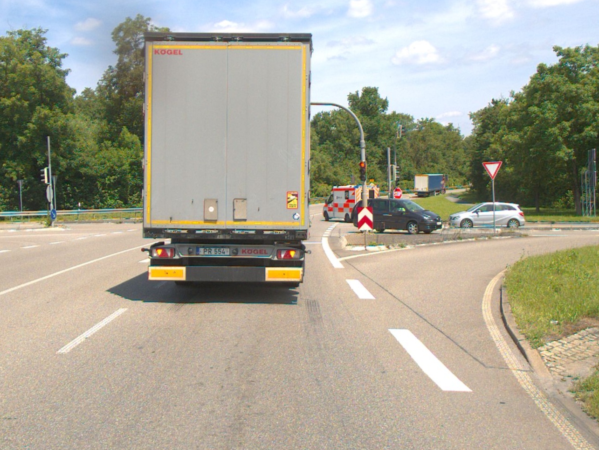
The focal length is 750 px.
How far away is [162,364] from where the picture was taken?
23.6 feet

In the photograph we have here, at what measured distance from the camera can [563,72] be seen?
57.7 m

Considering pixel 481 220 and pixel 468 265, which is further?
pixel 481 220

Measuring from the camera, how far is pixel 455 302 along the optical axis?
12156 mm

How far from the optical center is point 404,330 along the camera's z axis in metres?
9.35

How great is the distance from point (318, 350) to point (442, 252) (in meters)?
16.3

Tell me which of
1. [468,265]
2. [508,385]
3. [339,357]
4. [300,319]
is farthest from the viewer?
[468,265]

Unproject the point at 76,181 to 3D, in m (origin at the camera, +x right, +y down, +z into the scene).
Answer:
(-18.82, -3.48, 62.69)

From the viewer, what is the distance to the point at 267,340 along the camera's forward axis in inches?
335

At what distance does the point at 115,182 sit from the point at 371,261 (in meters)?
49.2

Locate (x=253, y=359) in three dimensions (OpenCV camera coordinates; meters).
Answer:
(-0.46, 1.27, 7.47)

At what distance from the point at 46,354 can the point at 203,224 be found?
4168 mm

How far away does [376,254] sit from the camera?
23.2m

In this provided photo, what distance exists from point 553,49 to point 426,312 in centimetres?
5274

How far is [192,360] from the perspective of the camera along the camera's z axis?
24.3 ft

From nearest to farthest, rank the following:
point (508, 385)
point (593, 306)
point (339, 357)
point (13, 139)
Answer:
point (508, 385)
point (339, 357)
point (593, 306)
point (13, 139)

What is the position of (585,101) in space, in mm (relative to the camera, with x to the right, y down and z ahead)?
(20916, -8568, 55906)

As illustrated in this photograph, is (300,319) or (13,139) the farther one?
(13,139)

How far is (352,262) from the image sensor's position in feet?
65.2

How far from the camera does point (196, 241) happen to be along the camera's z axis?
12.5 m

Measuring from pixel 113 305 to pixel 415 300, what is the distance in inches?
189

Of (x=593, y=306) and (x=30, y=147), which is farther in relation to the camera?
(x=30, y=147)

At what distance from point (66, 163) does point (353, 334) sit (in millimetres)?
55864
